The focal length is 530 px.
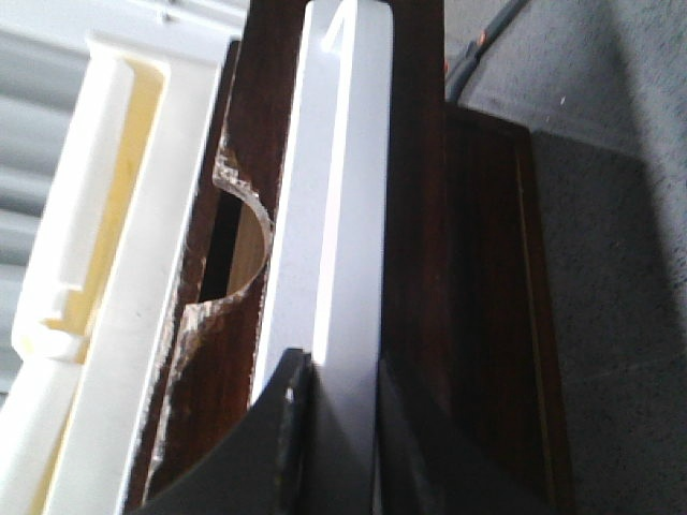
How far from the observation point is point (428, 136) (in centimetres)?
17.0

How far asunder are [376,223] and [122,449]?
169mm

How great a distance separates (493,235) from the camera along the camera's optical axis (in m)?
0.310

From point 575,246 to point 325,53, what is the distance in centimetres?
21.2

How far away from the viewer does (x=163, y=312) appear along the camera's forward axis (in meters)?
0.242

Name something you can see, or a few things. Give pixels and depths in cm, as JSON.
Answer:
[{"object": "drawer", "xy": [488, 290], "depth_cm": 29.2}]

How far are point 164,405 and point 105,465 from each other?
93mm

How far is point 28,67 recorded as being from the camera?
2.728 ft

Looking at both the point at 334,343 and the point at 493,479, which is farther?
the point at 334,343

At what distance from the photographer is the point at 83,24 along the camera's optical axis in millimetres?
874

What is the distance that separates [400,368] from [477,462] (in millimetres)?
31

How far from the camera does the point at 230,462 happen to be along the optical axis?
7.0 cm

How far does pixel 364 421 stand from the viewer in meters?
0.097

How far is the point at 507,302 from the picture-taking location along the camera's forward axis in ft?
0.961

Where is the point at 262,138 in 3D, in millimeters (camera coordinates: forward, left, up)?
(164, 25, 30)

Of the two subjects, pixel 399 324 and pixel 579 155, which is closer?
pixel 399 324

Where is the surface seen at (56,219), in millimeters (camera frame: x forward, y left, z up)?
(252, 136, 8)

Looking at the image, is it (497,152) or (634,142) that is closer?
(634,142)
